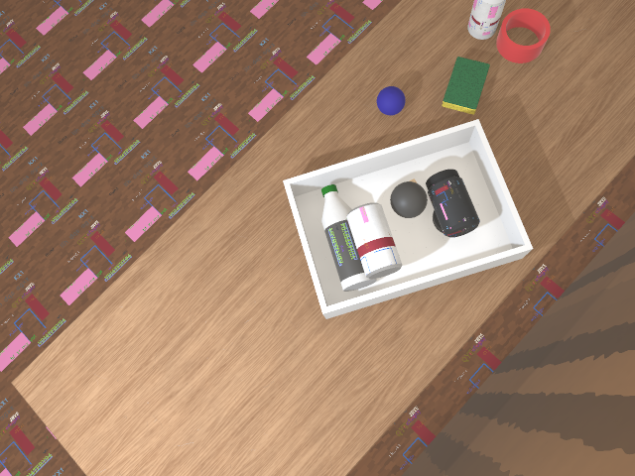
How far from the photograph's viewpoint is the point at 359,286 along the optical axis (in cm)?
103.7

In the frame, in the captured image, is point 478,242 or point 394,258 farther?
point 478,242

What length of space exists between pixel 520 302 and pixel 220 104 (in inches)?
52.65

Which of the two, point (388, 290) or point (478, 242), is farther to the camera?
point (478, 242)

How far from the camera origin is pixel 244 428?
102.1cm

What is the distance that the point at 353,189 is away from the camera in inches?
43.94

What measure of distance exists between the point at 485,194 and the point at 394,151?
199 millimetres

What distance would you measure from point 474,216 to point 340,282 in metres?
0.264

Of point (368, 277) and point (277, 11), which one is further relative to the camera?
point (277, 11)

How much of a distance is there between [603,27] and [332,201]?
67.0cm

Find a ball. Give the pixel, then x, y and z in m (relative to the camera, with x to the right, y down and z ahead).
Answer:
(391, 100), at (0.143, -0.267, 1.103)

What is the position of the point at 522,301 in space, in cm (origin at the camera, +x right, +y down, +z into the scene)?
(69.4, 21.7, 192.4)

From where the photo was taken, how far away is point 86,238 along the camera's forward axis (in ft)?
7.024

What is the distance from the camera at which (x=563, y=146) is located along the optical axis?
1101 mm

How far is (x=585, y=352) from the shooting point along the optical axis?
107.1 cm

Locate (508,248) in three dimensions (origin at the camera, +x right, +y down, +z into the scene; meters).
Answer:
(0.355, 0.019, 1.056)

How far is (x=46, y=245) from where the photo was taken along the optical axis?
215.0cm

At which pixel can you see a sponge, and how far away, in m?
[465,85], 1.124 m

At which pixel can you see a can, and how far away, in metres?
(374, 240), 0.971 metres

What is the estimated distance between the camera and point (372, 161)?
1068 millimetres
